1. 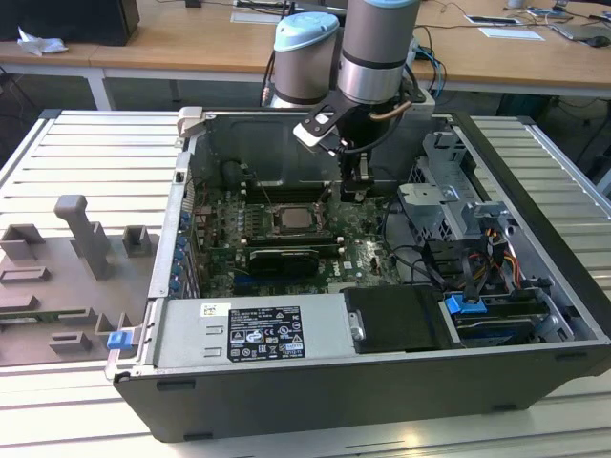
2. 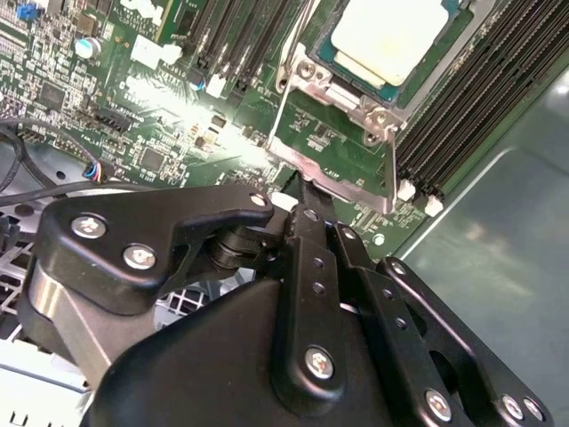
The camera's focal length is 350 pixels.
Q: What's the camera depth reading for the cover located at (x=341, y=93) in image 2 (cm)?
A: approx. 17.9 centimeters
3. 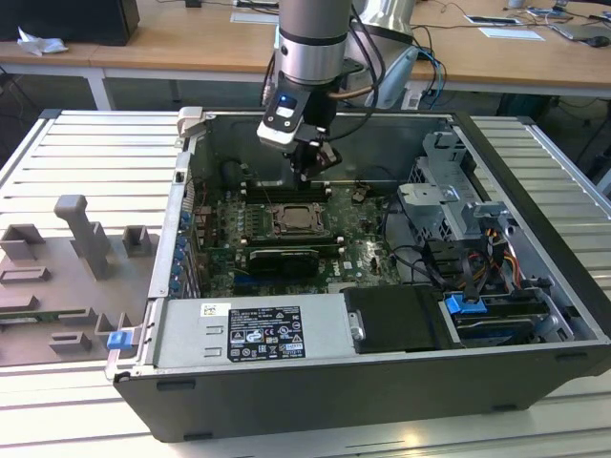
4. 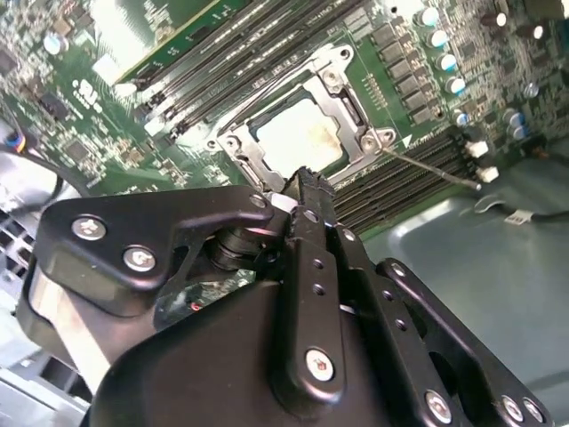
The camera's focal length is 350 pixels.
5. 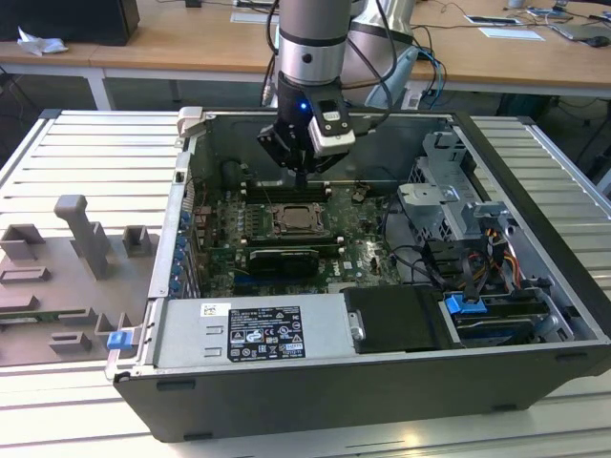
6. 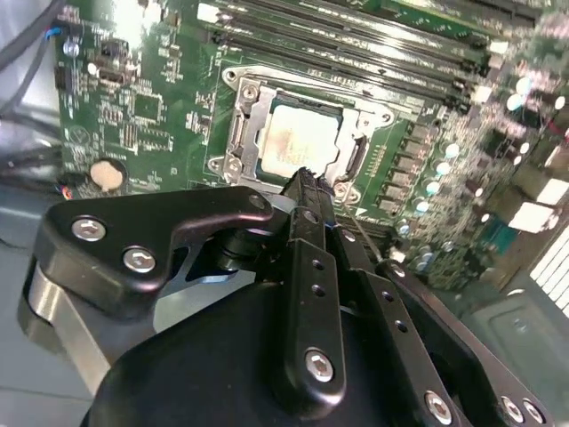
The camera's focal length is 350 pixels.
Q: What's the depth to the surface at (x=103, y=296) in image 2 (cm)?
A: approx. 6.5 centimeters
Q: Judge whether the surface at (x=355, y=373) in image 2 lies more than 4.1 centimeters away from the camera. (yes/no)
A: yes
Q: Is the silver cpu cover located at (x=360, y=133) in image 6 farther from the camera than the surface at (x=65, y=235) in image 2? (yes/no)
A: yes
